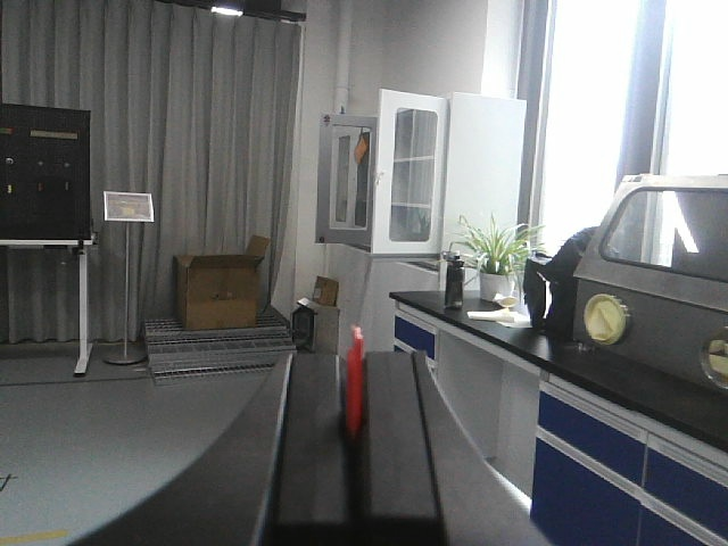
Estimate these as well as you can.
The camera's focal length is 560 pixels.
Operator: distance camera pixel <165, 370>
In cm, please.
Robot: ~342.1 cm.
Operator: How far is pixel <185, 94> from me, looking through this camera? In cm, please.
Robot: ~406.4 cm.
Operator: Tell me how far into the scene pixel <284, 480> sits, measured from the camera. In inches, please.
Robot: ~3.2 in.
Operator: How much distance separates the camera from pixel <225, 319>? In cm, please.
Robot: ~380.4 cm.
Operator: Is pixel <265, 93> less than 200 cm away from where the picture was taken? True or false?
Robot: False.
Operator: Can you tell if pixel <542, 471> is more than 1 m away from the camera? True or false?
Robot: True.
